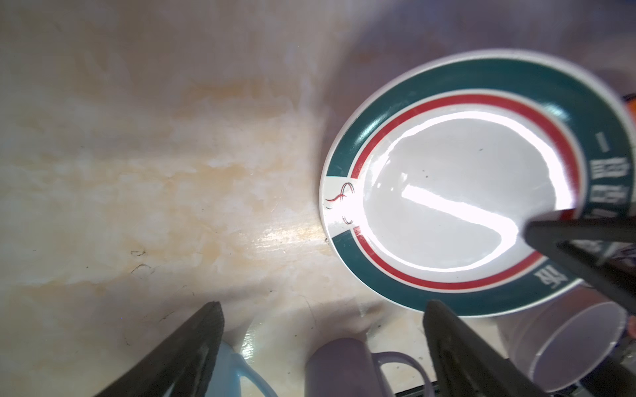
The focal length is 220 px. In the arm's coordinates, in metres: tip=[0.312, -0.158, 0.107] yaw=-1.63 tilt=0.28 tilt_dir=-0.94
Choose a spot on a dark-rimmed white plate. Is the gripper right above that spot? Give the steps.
Dark-rimmed white plate: at (447, 192)
Spot straight below the gripper: (293, 222)
Gap right in the image ≈ 0.112 m
Gap up in the image ≈ 0.027 m
Image right, in the arm's axes = (cos(yaw), sin(yaw)) = (cos(-1.63), sin(-1.63)) = (-0.059, -0.998)
Image up, in the arm's axes = (-sin(yaw), cos(yaw)) = (0.998, -0.059)
Move = gap right × image right + gap up × image up = 0.112 × (-0.059, -0.998) + 0.027 × (0.998, -0.059) = (0.020, -0.113) m
Target = tip + move = (0.312, -0.158) + (0.020, -0.113) = (0.332, -0.271) m
Length of the move = √(0.020² + (-0.113)²) = 0.115 m
Lined up (within 0.02 m)? 0.115 ≥ 0.02, so no
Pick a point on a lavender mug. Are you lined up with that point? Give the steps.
Lavender mug: at (340, 367)
Spot straight below the gripper: (293, 222)
Gap right in the image ≈ 0.038 m
Gap up in the image ≈ -0.135 m
Image right, in the arm's axes = (cos(yaw), sin(yaw)) = (cos(-1.63), sin(-1.63)) = (-0.059, -0.998)
Image up, in the arm's axes = (-sin(yaw), cos(yaw)) = (0.998, -0.059)
Move = gap right × image right + gap up × image up = 0.038 × (-0.059, -0.998) + (-0.135) × (0.998, -0.059) = (-0.137, -0.030) m
Target = tip + move = (0.312, -0.158) + (-0.137, -0.030) = (0.175, -0.188) m
Length of the move = √((-0.137)² + (-0.030)²) = 0.140 m
Lined up (within 0.02 m)? 0.140 ≥ 0.02, so no
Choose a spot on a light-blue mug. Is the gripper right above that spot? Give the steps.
Light-blue mug: at (234, 374)
Spot straight below the gripper: (293, 222)
Gap right in the image ≈ -0.054 m
Gap up in the image ≈ -0.108 m
Image right, in the arm's axes = (cos(yaw), sin(yaw)) = (cos(-1.63), sin(-1.63)) = (-0.059, -0.998)
Image up, in the arm's axes = (-sin(yaw), cos(yaw)) = (0.998, -0.059)
Move = gap right × image right + gap up × image up = -0.054 × (-0.059, -0.998) + (-0.108) × (0.998, -0.059) = (-0.105, 0.060) m
Target = tip + move = (0.312, -0.158) + (-0.105, 0.060) = (0.207, -0.098) m
Length of the move = √((-0.105)² + 0.060²) = 0.121 m
Lined up (within 0.02 m)? 0.121 ≥ 0.02, so no
